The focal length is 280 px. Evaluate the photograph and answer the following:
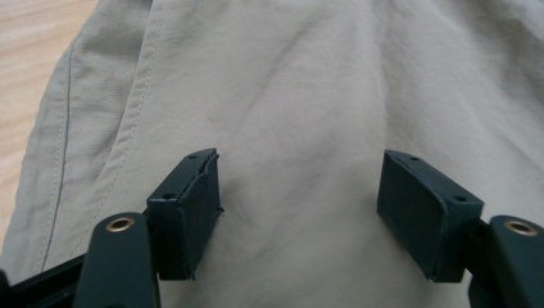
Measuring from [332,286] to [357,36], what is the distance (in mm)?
128

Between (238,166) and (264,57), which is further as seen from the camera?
(264,57)

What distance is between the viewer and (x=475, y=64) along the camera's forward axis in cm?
14.5

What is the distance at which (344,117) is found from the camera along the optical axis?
0.416 ft

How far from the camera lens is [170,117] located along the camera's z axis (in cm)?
12.5

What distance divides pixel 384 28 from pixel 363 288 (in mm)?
135

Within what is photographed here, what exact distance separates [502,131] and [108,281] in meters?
0.159

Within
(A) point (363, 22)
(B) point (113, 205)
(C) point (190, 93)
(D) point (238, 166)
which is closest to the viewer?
(B) point (113, 205)

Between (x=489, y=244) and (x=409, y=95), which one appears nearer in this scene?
(x=489, y=244)

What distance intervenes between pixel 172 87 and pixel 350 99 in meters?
0.087

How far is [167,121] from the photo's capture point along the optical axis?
0.125m

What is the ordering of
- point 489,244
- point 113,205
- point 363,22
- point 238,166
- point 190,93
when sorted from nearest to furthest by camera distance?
point 489,244, point 113,205, point 238,166, point 190,93, point 363,22

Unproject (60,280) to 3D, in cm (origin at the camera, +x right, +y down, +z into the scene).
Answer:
(-4.6, 2.8, 6.1)

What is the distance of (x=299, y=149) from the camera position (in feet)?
0.390

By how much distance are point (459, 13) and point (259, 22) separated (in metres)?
0.117

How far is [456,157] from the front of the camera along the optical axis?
11.4 centimetres

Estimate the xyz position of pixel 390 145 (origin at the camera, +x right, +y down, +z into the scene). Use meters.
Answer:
(0.047, -0.003, 0.109)

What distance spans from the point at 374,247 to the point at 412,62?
10.1 cm

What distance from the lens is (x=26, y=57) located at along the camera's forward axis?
0.154m

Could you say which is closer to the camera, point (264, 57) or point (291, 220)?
point (291, 220)

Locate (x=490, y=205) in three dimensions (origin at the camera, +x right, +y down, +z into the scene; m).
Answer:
(0.084, 0.020, 0.107)

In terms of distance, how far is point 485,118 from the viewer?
13.0 cm

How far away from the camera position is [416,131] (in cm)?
12.0
